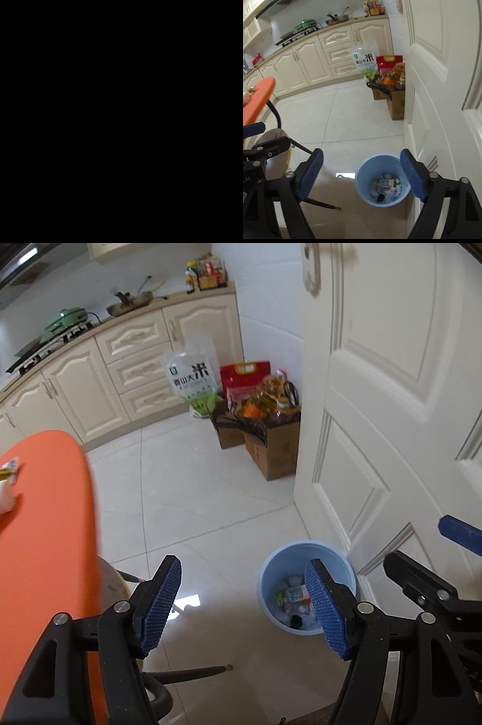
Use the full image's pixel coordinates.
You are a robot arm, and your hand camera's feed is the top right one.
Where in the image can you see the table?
[253,103]

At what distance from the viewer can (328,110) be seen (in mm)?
1336

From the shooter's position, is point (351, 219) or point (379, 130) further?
point (379, 130)

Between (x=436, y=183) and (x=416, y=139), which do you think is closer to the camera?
(x=436, y=183)

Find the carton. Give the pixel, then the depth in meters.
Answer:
[383, 183], 0.657 meters

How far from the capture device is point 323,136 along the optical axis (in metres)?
1.101

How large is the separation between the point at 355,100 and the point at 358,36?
78.0 centimetres

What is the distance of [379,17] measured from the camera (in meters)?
0.992

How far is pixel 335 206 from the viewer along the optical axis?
635 millimetres

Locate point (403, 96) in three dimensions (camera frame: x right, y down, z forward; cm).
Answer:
(30.7, -16.8, 85.0)

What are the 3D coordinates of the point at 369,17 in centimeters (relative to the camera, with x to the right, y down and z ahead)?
(8.5, -115.7, 100.6)

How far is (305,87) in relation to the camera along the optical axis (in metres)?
1.732

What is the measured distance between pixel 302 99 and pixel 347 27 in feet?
3.888

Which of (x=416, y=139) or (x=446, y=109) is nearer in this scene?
(x=446, y=109)

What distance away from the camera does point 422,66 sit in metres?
0.286

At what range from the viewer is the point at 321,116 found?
129.6 centimetres

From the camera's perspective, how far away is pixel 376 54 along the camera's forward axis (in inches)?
50.17

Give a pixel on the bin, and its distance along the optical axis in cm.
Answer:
[362,175], 56.6 cm

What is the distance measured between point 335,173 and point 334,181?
0.206ft

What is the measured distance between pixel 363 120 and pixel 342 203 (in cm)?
74.8
